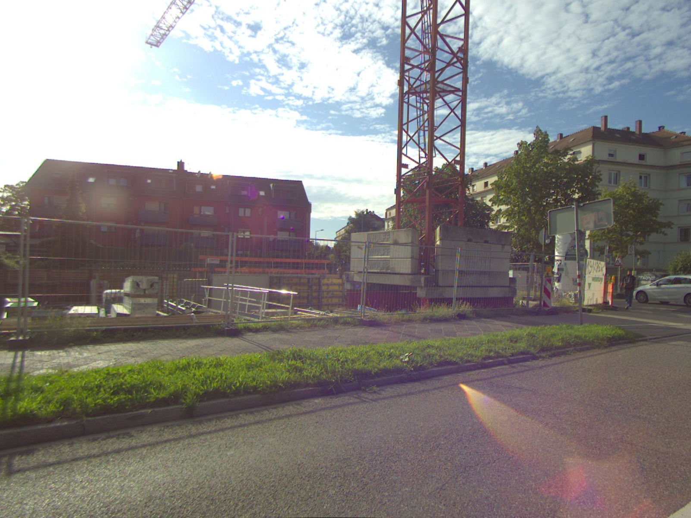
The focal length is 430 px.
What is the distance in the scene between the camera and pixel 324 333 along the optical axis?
879 cm

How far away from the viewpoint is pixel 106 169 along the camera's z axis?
169 ft

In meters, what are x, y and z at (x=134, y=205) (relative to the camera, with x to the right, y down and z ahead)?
(-26.41, -6.41, 52.54)

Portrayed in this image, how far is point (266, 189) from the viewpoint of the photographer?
60.1m

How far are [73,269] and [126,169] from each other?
66.7 ft

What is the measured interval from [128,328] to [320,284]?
43.4 ft

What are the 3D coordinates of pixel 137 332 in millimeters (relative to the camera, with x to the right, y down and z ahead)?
(-3921, 1337, 7921)

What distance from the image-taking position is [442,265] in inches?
593

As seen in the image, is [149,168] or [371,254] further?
[149,168]

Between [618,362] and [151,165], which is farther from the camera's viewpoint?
[151,165]

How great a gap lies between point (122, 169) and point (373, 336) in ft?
175

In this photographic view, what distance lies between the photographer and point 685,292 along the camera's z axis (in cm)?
2228

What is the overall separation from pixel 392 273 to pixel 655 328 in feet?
26.1

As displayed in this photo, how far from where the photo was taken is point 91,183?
51404mm

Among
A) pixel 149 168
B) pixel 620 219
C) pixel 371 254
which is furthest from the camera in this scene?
pixel 149 168

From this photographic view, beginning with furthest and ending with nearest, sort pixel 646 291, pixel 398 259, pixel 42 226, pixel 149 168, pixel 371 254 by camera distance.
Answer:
pixel 149 168, pixel 42 226, pixel 646 291, pixel 371 254, pixel 398 259

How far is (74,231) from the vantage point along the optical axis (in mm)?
37462

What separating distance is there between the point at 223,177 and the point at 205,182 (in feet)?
10.9

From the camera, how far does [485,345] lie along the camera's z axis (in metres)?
7.83

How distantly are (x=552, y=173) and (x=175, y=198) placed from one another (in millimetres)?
44998

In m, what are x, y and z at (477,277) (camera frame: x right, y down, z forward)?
(4.94, 0.66, 16.08)

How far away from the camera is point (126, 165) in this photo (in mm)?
56425

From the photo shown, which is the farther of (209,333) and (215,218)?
(215,218)
